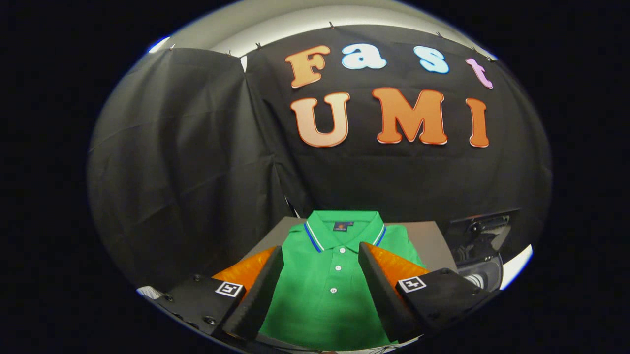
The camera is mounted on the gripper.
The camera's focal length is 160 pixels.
[request] Given 40cm, is point 372,167 nearer the camera than that? Return a boolean.
[reply] false
[request] Camera distance of the bench seen at 427,241?
[reply] Looks like 26.4cm.
[request] What's nearer the camera in this picture, point 279,139 or point 248,223?
[reply] Point 248,223, I think.
[request] Please tell me the depth of point 237,187 as seen from the camera.
[reply] Somewhere near 71.4cm.
[request] What's the distance to point 367,92 from the camera position?
[reply] 65.1cm from the camera.
[request] is point 289,248 behind point 324,264 depth-wise
Return a boolean.
[reply] true
[request] Q: distance between the bench seen at 427,241 and point 372,167?
[reply] Approximately 59.4cm.
[request] Between point 324,264 and point 289,248, what's the distance?
[reply] Approximately 8.4cm.
